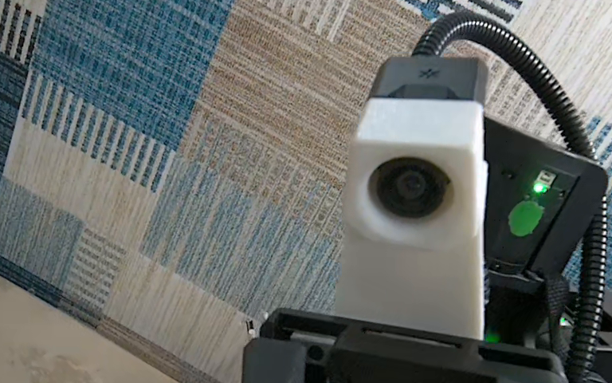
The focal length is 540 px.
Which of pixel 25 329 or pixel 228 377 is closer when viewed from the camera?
pixel 25 329

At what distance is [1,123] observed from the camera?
70.9cm

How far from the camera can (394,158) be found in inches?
5.99

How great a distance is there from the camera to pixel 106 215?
718 mm

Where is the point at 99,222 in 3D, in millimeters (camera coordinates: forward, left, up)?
(721, 289, -41)

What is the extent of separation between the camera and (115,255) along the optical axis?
728mm

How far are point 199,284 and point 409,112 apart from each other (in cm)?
61.1

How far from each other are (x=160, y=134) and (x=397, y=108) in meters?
0.575

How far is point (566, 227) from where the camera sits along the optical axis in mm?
234

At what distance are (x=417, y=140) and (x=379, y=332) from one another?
0.233 ft

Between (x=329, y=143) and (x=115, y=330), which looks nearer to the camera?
(x=329, y=143)

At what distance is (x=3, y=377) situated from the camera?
1.742ft

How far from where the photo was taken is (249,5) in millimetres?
646

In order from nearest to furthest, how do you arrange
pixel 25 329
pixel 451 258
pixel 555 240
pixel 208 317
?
pixel 451 258, pixel 555 240, pixel 25 329, pixel 208 317

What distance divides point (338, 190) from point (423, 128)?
524 millimetres

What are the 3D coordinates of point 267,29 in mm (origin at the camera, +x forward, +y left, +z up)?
(648, 49, 169)

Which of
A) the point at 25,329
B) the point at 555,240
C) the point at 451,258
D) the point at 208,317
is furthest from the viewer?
the point at 208,317

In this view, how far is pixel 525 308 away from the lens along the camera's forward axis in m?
0.251

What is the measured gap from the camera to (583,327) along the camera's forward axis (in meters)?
0.215

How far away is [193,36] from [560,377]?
582mm

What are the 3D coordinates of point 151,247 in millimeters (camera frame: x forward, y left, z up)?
(718, 215, -74)

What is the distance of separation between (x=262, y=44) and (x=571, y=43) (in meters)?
0.330
